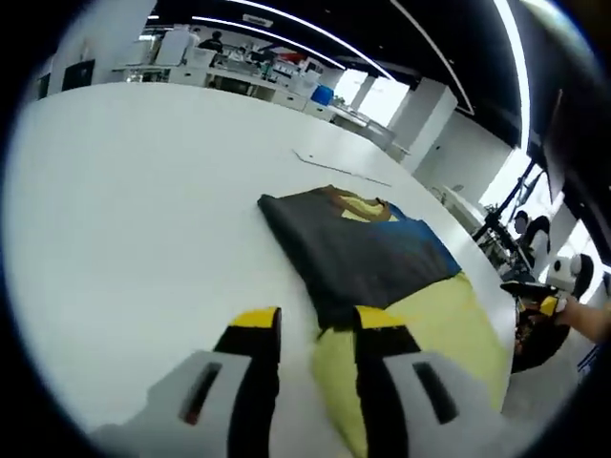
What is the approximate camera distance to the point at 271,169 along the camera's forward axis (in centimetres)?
28.5

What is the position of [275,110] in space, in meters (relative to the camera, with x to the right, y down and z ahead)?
(-0.144, -0.420, 0.651)

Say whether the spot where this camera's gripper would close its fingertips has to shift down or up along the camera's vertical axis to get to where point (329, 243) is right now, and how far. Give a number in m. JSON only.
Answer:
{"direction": "up", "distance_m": 0.031}

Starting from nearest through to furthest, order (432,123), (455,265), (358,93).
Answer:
(455,265)
(432,123)
(358,93)

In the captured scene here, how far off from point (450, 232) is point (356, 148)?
442 millimetres

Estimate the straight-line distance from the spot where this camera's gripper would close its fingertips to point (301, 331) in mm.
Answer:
26

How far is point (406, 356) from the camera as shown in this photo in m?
0.060

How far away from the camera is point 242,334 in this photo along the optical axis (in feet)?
0.258

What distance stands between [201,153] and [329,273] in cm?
23.1

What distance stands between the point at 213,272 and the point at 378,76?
7115 mm

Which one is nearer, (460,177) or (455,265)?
(455,265)

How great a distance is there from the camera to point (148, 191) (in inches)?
5.78

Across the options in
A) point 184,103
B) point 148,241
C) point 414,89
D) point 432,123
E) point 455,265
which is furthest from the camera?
point 414,89

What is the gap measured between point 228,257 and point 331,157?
0.373 m

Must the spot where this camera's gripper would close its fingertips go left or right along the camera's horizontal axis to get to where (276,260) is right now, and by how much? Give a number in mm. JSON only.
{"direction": "left", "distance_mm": 30}

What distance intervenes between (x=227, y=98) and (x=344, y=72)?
738.9cm

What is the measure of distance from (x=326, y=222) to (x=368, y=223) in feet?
0.250

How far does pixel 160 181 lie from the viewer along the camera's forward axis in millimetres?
164

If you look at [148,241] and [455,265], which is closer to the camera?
[148,241]

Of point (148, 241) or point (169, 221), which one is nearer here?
point (148, 241)

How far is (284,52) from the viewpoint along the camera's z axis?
4.637m

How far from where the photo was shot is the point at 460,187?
2.769m

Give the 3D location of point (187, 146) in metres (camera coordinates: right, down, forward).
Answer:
(-0.183, -0.112, 0.233)

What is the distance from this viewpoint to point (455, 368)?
0.045m

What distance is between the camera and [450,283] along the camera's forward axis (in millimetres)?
268

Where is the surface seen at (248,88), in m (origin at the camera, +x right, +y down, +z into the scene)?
(-0.999, -2.059, 2.433)

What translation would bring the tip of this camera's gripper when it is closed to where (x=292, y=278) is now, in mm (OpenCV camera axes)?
(-15, -6, 36)
